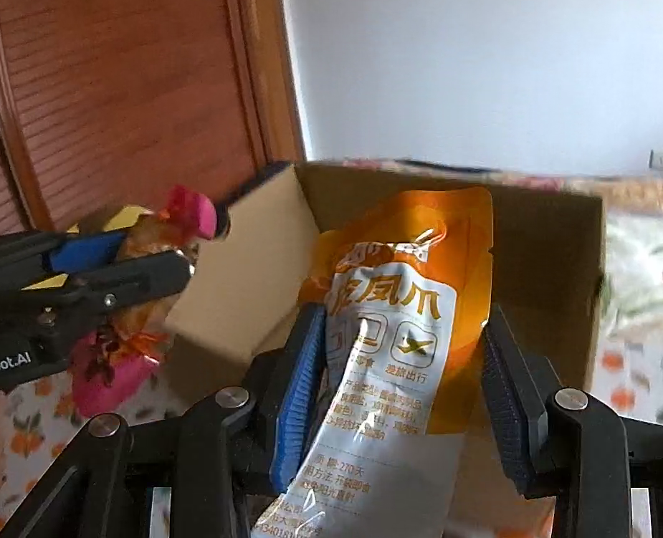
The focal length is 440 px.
- What's the camera's distance to point (370, 34)? (Unit: cm) Tell me briefly.
- I'd say 186 cm.
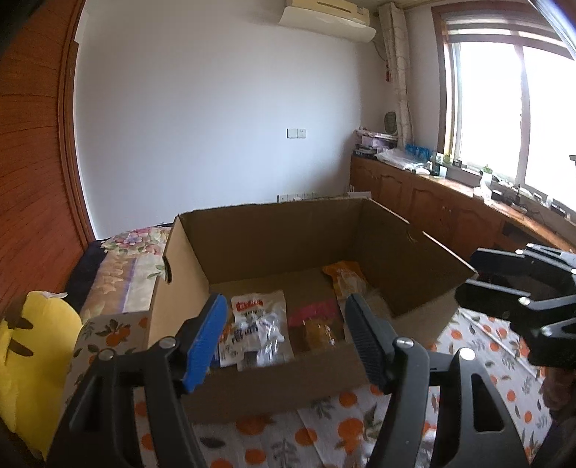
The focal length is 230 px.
- What's the camera's distance to point (93, 219)? (Unit: cm) Tell me briefly.
- I'd say 150 cm.
